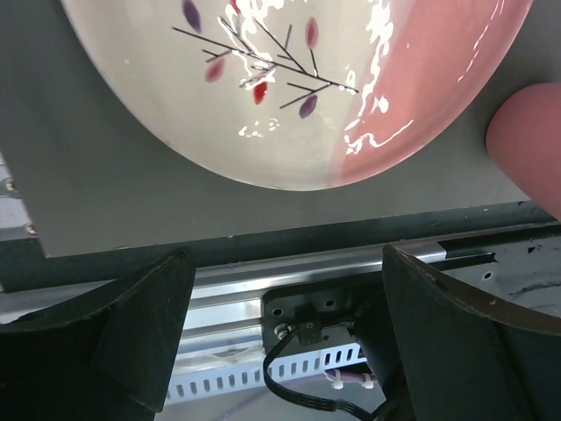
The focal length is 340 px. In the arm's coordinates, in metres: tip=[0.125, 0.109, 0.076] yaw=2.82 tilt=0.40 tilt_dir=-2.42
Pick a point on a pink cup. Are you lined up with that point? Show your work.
Pink cup: pixel (524, 127)
Spot straight below the gripper: (265, 189)
Gap right in the picture ≈ 0.145 m
Gap up in the picture ≈ 0.034 m
Picture right, in the arm's axes = (cos(yaw), sin(yaw)) = (cos(2.82), sin(2.82)) = (-0.949, 0.316)
Picture up, in the arm's axes = (-sin(yaw), cos(yaw)) = (-0.316, -0.949)
Move = gap right × picture right + gap up × picture up = 0.145 × (-0.949, 0.316) + 0.034 × (-0.316, -0.949) = (-0.148, 0.014) m
New position = tip + move = (0.125, 0.109) + (-0.148, 0.014) = (-0.023, 0.123) m
Distance to move = √((-0.148)² + 0.014²) = 0.149 m
Lined up (within 0.02 m)? 0.149 ≥ 0.02, so no
